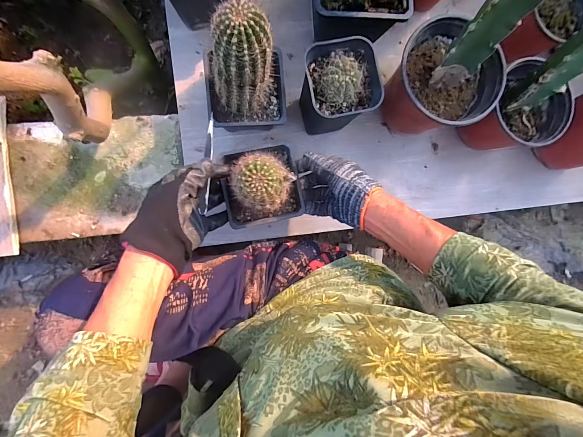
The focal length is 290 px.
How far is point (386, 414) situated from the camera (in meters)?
0.14

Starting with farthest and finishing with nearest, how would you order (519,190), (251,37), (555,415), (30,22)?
(30,22)
(519,190)
(251,37)
(555,415)

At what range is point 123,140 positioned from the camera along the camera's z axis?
486 millimetres

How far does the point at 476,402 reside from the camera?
13.2cm

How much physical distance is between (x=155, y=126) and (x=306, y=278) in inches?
14.39

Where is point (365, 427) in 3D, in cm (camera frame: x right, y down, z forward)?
(3.7, 10.4, 14.3)

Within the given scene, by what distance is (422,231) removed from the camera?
0.31 meters

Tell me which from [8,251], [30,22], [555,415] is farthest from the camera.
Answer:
[30,22]

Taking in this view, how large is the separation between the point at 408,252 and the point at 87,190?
511 mm

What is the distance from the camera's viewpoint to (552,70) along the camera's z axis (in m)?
0.40

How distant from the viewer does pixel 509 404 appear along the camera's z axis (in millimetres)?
125

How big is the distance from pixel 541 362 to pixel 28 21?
107.1 cm

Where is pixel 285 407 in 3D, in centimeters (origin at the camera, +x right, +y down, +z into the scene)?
(-0.4, 12.7, 19.2)

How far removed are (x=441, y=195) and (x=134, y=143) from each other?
561 mm

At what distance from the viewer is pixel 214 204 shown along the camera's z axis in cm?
41.0

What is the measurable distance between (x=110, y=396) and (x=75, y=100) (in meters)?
0.29

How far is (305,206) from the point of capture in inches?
16.60

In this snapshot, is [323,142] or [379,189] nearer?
[379,189]

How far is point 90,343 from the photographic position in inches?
9.11

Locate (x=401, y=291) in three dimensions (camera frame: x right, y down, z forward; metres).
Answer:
(0.139, 0.092, 0.364)

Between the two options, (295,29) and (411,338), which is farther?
(295,29)

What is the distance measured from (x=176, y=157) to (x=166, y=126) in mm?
55

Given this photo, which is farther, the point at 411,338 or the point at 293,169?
the point at 293,169
